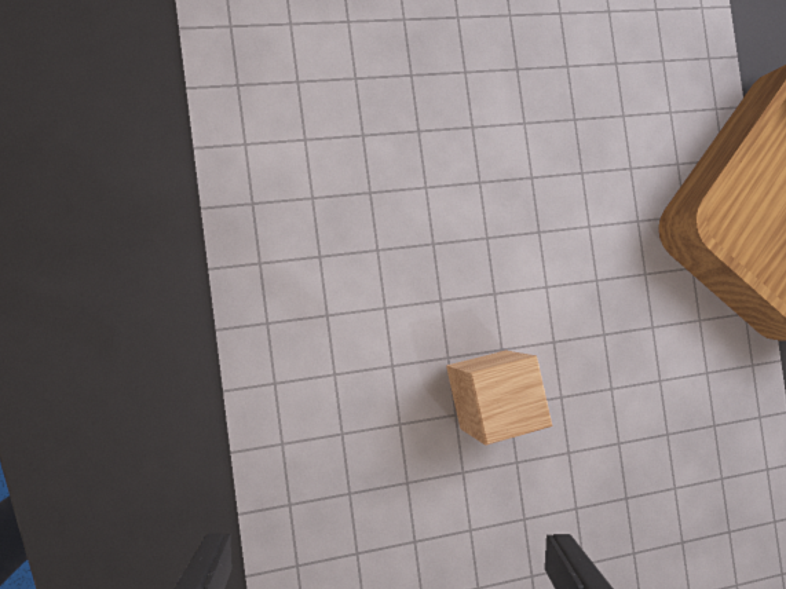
Measured against the claw, the cube near (498, 397) lies right.
The TCP must translate sideways to align with the point at (554, 410), by 10.8 centimetres right.
To center the point at (194, 33) on the tool axis, the gripper moves 10.2 centimetres left and 21.7 centimetres up.
For the TCP to aim directly at the point at (149, 6), the required in-plane correction is 12.6 centimetres left and 23.2 centimetres up.
The forward offset of the cube near (498, 397) from the gripper's fingertips along the approach axis is 8.8 centimetres.
The gripper's vertical error to the cube near (498, 397), expressed in its own frame, is 2.4 centimetres up.
